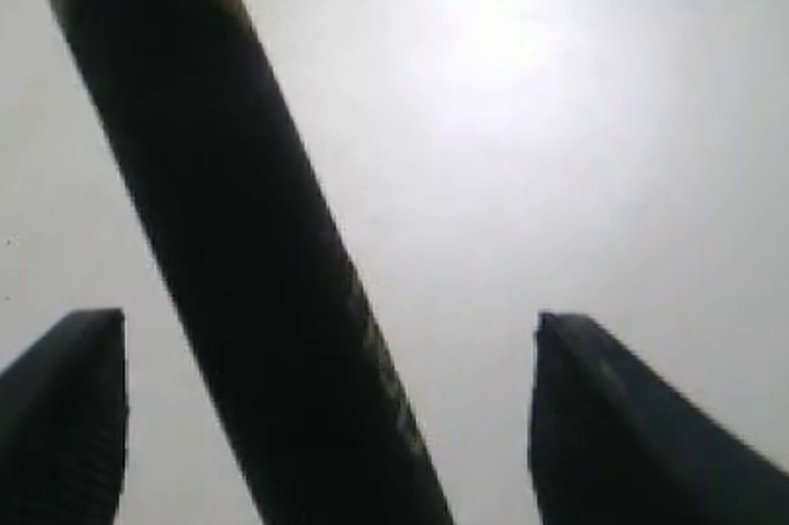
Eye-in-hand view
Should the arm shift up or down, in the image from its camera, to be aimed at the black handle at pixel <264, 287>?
up

